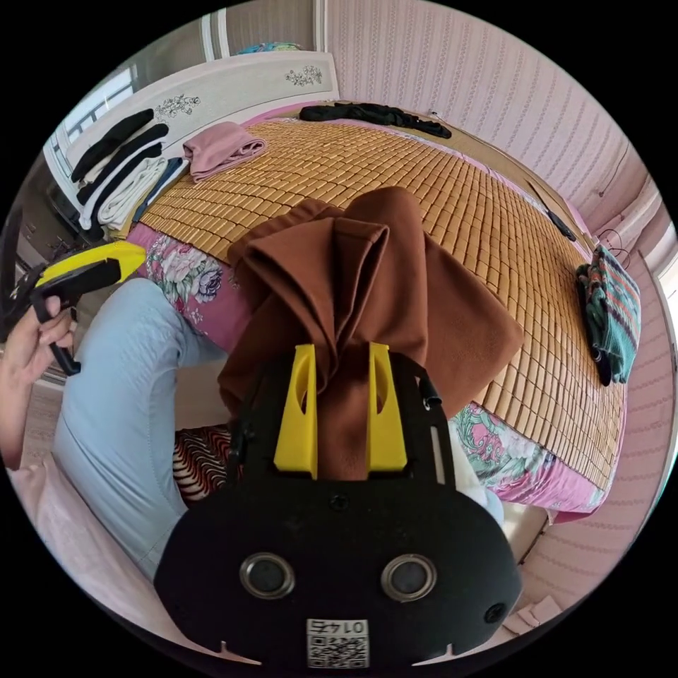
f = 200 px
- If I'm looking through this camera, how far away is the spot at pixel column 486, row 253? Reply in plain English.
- About 27.8cm from the camera.
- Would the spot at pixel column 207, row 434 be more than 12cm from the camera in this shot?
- Yes
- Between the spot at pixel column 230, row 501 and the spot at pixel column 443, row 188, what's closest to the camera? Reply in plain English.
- The spot at pixel column 230, row 501 is nearer.
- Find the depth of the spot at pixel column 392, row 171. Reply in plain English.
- The depth is 35.7cm.
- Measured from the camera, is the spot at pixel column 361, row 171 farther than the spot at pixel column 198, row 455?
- Yes
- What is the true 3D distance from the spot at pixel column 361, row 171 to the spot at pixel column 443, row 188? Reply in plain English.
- Somewhere around 19.8cm.
